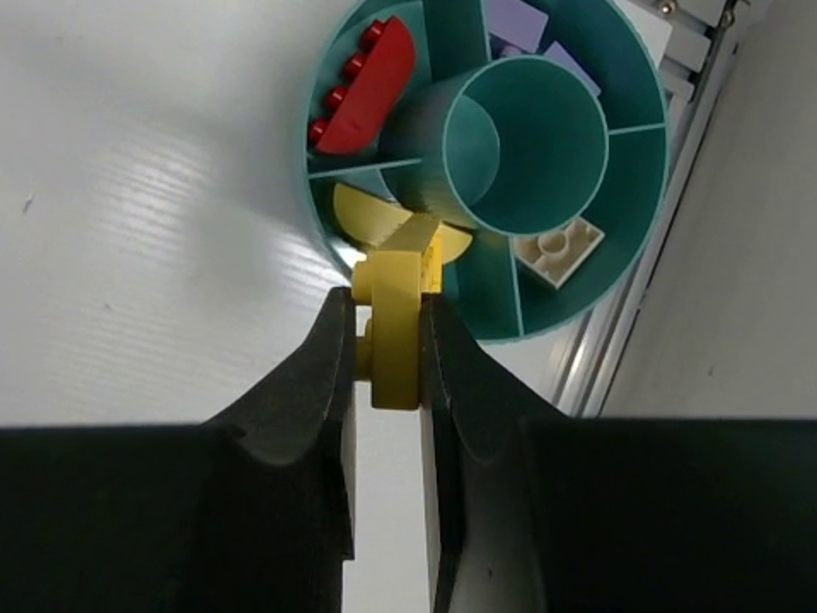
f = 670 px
Input: For the quickest grab of the teal bowl at pixel x=633, y=212, should the gripper parked at the right or left edge of the picture be used?
Output: Right
Input: If something is placed just left of the cream brick at pixel x=558, y=248 in the picture, is it on the side of the cream brick at pixel x=558, y=248 that faces the red curved brick at pixel x=367, y=87?
Output: Yes
Input: Would moving the red curved brick at pixel x=367, y=87 rightward in the camera view bring it horizontally closer to the cream brick at pixel x=558, y=248?
Output: Yes
Input: For a loop over y counting up from 0 in top-left-origin pixel coordinates, which is reached first, the cream brick at pixel x=558, y=248 or the red curved brick at pixel x=367, y=87?
Output: The red curved brick
